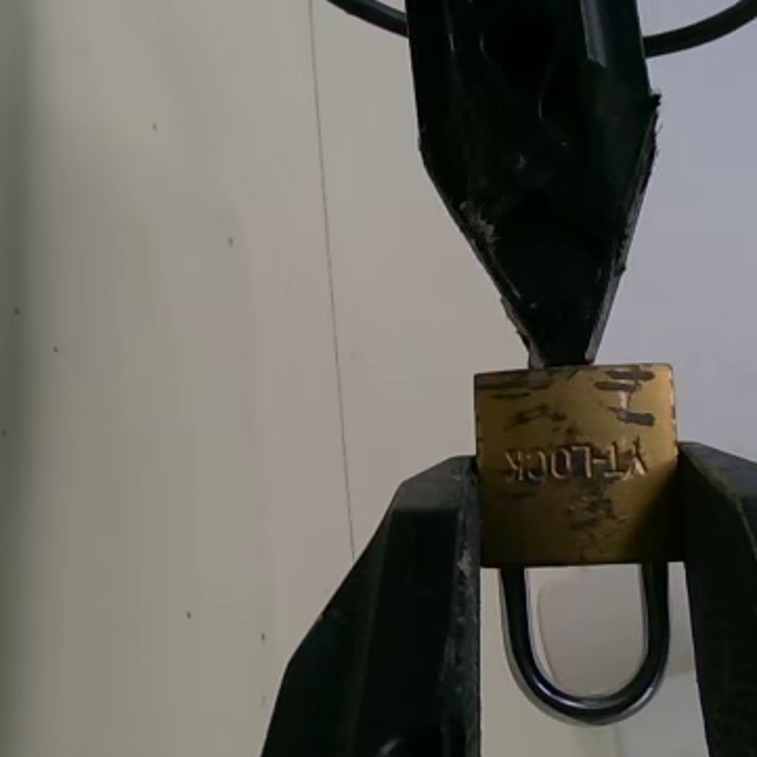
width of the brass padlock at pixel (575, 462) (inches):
0.9
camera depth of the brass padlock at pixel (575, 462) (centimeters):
9.9
